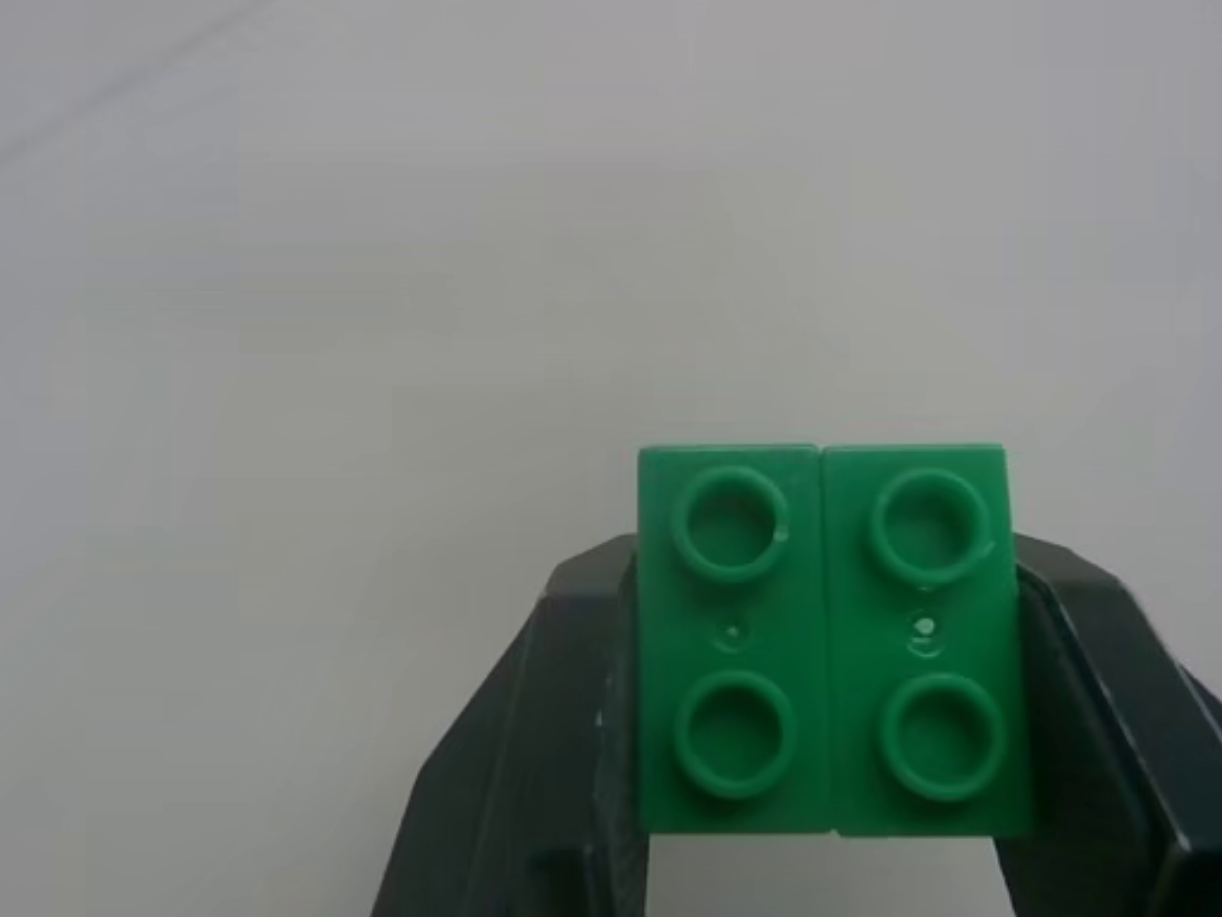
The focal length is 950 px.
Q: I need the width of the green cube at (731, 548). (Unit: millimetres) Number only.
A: 16
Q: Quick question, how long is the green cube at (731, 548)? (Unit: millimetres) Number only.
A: 32
